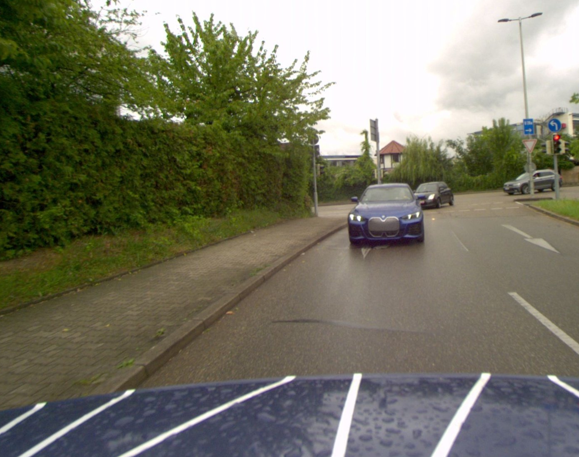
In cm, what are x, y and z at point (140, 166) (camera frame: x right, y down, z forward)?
(-302, -134, 860)

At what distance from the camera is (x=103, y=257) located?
7.50m

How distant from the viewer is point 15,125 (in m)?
6.28

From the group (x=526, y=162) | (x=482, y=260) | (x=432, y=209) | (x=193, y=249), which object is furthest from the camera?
(x=526, y=162)

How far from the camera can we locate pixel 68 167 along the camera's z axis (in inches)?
271

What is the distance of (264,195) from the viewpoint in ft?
46.8

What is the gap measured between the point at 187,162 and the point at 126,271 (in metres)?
3.81

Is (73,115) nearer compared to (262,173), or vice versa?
(73,115)

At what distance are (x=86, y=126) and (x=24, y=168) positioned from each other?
1.37m

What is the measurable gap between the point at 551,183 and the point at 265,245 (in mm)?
24916

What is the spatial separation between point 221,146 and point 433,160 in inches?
1462

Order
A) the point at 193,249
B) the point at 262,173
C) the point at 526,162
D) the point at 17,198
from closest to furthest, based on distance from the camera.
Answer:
the point at 17,198, the point at 193,249, the point at 262,173, the point at 526,162

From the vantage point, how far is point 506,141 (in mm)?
37566

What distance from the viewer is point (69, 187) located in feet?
22.7

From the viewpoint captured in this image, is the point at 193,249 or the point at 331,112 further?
the point at 331,112

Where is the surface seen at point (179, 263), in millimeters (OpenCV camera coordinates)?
(-2090, 654, 8356)

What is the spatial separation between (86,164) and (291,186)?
10.2 metres

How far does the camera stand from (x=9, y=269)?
20.7 feet

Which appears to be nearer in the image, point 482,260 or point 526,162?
point 482,260

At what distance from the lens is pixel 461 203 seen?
73.8ft

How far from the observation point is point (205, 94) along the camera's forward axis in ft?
43.1

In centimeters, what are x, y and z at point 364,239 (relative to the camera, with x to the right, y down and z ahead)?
(182, 26, 874)

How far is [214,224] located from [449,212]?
443 inches
